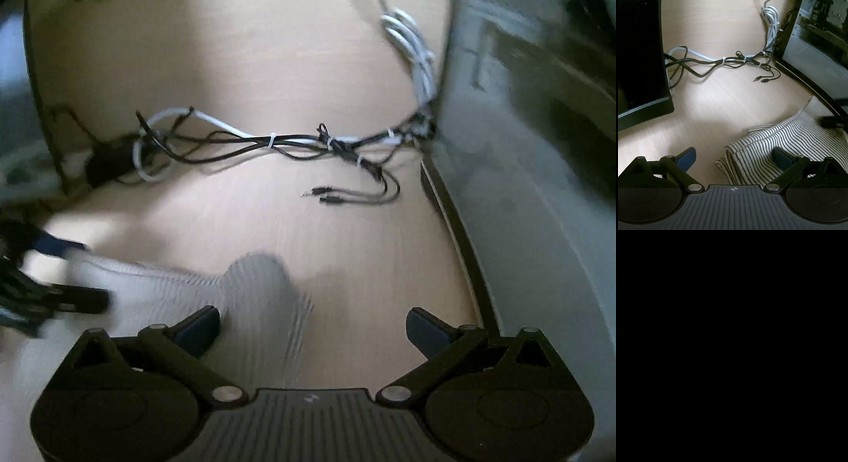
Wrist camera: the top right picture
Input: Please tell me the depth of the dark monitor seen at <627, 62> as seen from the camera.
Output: 71mm
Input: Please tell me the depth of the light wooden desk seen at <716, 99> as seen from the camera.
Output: 263mm
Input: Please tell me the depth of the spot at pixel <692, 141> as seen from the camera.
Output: 196mm
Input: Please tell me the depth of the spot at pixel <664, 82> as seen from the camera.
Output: 96mm
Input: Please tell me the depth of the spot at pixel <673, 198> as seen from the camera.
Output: 47mm
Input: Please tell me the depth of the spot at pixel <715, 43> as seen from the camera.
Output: 314mm
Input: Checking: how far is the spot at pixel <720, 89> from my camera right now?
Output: 285mm
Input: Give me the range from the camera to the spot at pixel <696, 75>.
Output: 242mm
